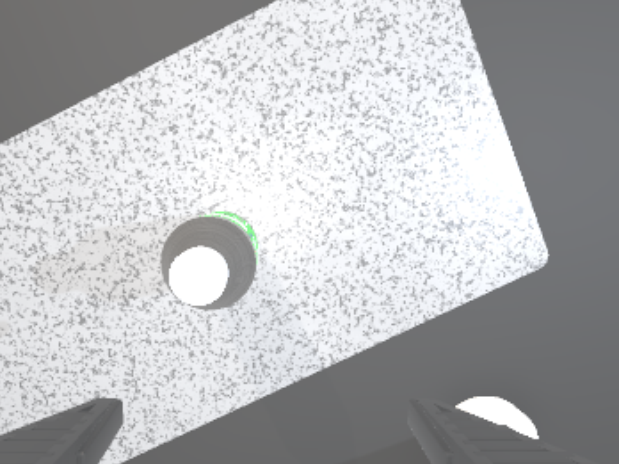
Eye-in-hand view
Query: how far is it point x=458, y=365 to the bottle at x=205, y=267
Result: roughly 282 millimetres
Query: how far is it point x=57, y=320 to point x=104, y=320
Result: roughly 41 millimetres
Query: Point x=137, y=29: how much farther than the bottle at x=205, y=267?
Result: roughly 112 millimetres
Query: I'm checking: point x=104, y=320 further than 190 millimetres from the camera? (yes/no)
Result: yes
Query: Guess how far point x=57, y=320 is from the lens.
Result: roughly 316 millimetres
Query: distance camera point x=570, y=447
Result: roughly 391 millimetres
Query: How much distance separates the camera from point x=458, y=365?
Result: roughly 368 millimetres
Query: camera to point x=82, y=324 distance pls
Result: roughly 319 millimetres
